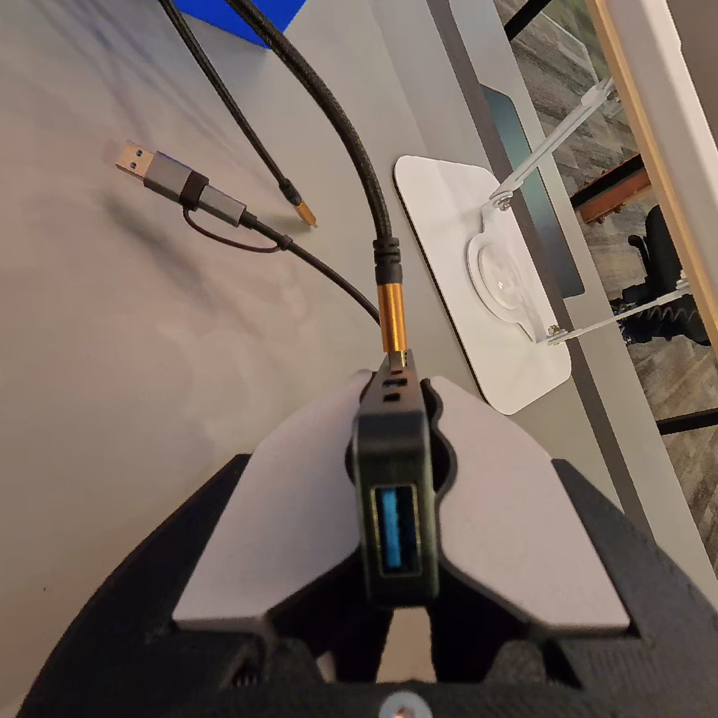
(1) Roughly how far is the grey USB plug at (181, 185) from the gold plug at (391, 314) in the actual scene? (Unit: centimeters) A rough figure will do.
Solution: 15 centimeters.
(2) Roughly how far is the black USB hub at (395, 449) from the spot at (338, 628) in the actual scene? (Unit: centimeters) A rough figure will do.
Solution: 3 centimeters.
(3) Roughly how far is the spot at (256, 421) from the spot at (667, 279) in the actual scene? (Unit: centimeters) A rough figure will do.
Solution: 170 centimeters.
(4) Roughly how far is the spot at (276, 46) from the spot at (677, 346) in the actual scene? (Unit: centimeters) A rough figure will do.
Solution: 379 centimeters.
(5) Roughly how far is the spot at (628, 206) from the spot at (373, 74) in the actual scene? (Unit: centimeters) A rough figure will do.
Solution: 355 centimeters.
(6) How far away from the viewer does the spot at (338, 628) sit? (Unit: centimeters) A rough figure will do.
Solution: 7 centimeters.
